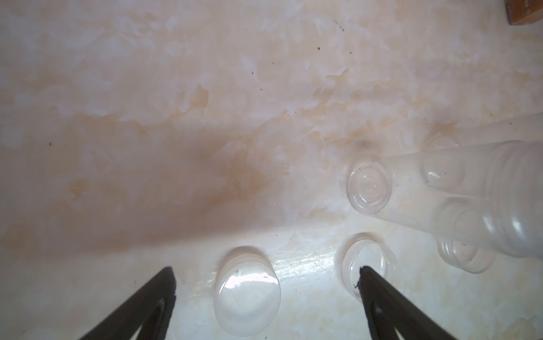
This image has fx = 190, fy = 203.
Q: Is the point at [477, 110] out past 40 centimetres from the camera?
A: no
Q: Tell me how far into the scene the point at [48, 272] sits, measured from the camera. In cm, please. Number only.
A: 13.8
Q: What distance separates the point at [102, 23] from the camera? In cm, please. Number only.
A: 15.2
